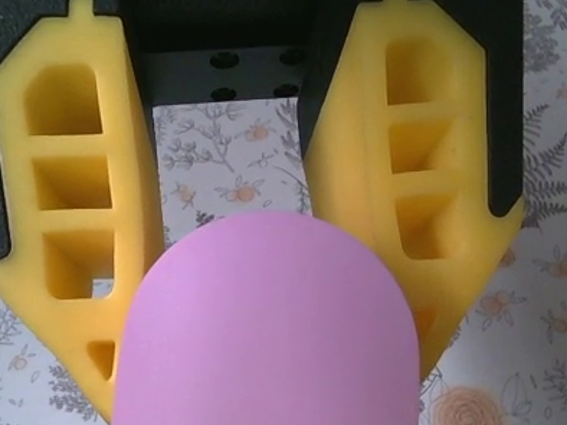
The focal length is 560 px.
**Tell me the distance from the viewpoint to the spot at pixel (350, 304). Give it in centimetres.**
7.2

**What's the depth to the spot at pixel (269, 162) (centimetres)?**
43.1

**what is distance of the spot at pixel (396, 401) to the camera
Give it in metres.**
0.070

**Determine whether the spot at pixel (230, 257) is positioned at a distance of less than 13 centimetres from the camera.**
yes

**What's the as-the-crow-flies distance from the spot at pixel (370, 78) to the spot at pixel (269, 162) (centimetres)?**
34.5

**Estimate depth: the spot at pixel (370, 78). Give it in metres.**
0.088

